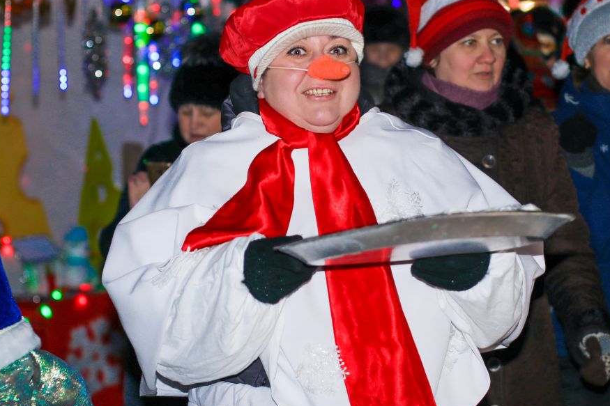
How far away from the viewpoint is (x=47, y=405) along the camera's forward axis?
8.06 ft

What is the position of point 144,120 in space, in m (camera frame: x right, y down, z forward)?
(-1.13, -0.58, 8.01)

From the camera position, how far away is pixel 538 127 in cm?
331

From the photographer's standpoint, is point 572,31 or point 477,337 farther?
point 572,31

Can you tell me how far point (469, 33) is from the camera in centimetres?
331

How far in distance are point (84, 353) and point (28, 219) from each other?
1.99 meters

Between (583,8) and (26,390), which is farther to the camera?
(583,8)

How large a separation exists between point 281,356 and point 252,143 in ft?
1.62

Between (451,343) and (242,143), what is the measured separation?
644 millimetres

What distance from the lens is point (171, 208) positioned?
8.05ft

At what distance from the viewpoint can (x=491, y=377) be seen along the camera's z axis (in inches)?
124

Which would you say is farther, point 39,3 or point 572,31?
point 39,3

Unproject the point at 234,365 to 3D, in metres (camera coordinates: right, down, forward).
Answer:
(-0.14, 0.33, 2.33)

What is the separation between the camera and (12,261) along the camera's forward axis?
7110 millimetres

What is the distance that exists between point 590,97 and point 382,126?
1261 mm

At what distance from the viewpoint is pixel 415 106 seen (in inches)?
132

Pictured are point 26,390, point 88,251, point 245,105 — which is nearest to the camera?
point 26,390

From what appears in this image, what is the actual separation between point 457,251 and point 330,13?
2.11 ft

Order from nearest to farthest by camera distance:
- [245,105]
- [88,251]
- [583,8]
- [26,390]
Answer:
[26,390] < [245,105] < [583,8] < [88,251]

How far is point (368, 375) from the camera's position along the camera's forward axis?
234 centimetres

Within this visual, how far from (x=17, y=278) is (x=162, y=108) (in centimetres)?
167

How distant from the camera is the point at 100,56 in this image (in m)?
7.75

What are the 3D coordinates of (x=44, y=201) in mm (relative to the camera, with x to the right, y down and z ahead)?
(-1850, -11, 8116)
